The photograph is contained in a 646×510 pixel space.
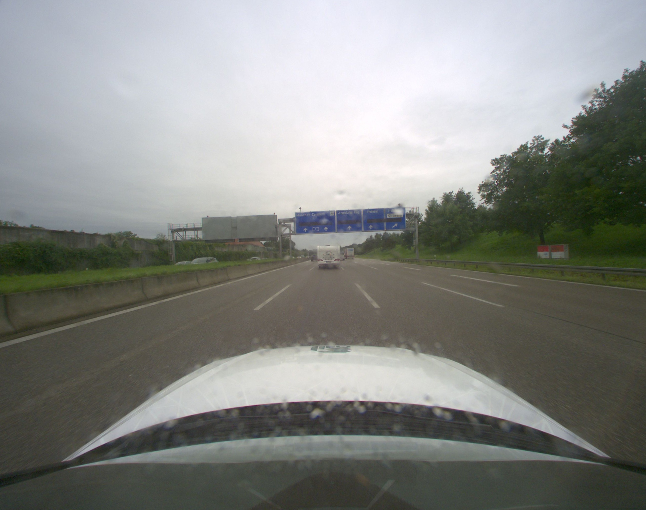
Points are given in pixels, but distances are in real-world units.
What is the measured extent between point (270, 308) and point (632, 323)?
8.21m

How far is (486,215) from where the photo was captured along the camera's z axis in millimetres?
30529

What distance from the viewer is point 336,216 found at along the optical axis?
1617 inches

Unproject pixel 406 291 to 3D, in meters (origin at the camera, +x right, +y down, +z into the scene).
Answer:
(3.35, 1.45, 9.72)

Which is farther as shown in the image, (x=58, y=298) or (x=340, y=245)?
(x=340, y=245)

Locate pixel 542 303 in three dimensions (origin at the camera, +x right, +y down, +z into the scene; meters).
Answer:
(6.46, 1.41, 7.05)

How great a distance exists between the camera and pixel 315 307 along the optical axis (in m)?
7.18

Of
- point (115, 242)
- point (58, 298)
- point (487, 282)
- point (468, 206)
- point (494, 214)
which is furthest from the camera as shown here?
point (468, 206)

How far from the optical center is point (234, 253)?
261 ft

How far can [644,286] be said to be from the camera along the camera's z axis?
9.33 m

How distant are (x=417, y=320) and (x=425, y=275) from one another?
12037 millimetres

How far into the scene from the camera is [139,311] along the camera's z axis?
7.09 m

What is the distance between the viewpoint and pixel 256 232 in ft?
177

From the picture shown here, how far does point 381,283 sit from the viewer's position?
12.5 meters

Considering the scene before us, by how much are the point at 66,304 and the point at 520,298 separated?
12955 millimetres

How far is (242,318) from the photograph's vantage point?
593cm

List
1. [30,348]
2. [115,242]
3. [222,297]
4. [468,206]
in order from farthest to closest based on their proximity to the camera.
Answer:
1. [468,206]
2. [115,242]
3. [222,297]
4. [30,348]

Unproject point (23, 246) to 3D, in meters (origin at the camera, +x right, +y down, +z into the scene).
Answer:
(-34.28, -0.93, 28.39)

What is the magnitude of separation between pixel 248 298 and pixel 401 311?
5402 mm

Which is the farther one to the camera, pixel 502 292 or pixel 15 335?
pixel 502 292

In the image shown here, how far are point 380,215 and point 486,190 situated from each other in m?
15.1

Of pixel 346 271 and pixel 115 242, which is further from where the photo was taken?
pixel 115 242

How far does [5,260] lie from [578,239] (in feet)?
206
